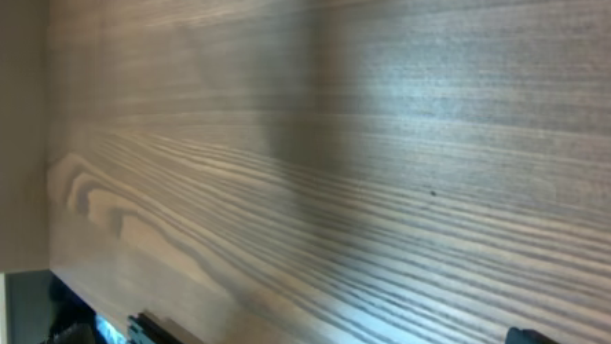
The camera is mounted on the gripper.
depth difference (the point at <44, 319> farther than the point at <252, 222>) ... 151.8 cm
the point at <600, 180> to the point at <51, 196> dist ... 86.6 cm
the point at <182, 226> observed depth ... 49.5 cm
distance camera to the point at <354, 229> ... 32.4 cm
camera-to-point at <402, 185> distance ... 29.4 cm
